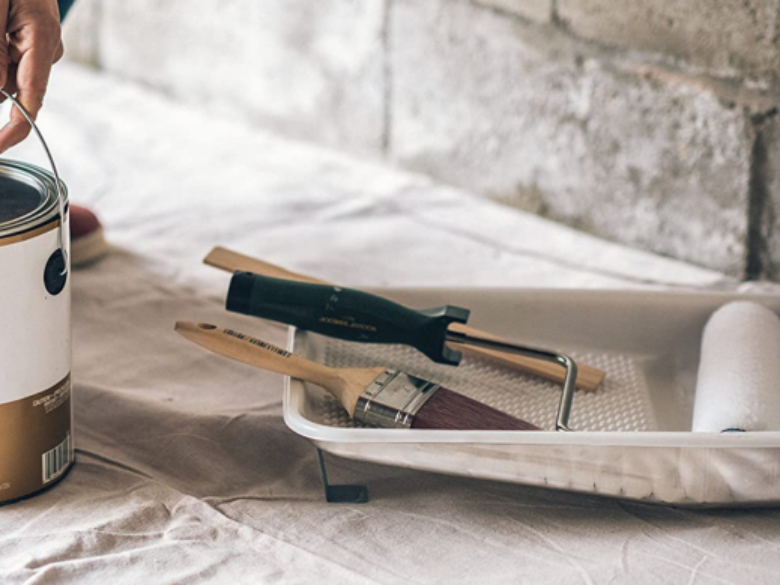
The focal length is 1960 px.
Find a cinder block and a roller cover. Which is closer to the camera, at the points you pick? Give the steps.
Cinder block: pixel (567, 133), depth ≈ 178.1 cm
Roller cover: pixel (740, 370), depth ≈ 136.1 cm
Depths: 136.1 < 178.1
Answer: roller cover
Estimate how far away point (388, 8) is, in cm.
190.2
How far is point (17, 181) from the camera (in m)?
1.342
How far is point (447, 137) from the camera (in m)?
1.900
